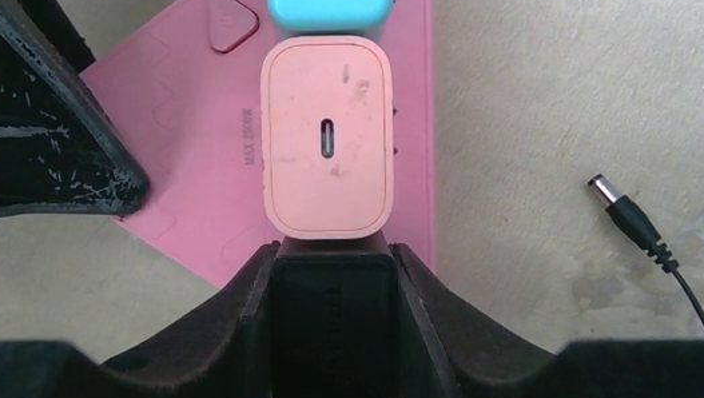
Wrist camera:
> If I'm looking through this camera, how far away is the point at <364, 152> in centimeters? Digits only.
12.0
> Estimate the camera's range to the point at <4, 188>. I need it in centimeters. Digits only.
13.3
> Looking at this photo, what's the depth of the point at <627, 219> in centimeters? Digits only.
17.7
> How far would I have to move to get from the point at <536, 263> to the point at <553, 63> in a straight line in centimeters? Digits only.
6.5
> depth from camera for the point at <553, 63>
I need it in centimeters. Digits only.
18.3
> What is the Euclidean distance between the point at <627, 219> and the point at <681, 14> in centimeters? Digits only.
6.6
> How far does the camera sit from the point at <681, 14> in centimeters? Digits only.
17.6
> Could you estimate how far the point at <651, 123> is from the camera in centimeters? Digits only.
18.1
